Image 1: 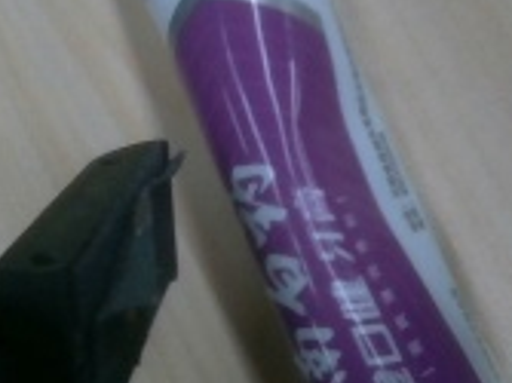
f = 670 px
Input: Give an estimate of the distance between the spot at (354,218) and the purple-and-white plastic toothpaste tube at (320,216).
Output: Roughly 0.6cm
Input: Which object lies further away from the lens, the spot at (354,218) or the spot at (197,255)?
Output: The spot at (197,255)
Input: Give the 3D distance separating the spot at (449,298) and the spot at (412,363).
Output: Roughly 1.4cm
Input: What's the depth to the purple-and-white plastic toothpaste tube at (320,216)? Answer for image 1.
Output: Roughly 11.0cm
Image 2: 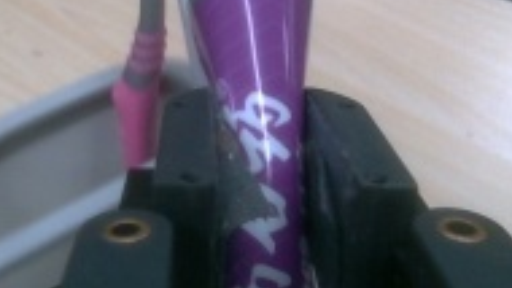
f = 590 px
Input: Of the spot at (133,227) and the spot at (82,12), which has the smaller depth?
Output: The spot at (133,227)
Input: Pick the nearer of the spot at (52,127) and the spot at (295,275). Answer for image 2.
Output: The spot at (295,275)
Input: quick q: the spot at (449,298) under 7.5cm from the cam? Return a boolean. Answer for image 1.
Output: False
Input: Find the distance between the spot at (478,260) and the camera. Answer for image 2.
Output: Roughly 6.7cm
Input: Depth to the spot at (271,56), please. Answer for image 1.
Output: Roughly 11.3cm
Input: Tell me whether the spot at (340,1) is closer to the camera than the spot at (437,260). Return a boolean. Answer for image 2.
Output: False
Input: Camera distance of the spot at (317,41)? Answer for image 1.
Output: Roughly 11.6cm
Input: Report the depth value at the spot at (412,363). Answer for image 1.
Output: Roughly 10.8cm
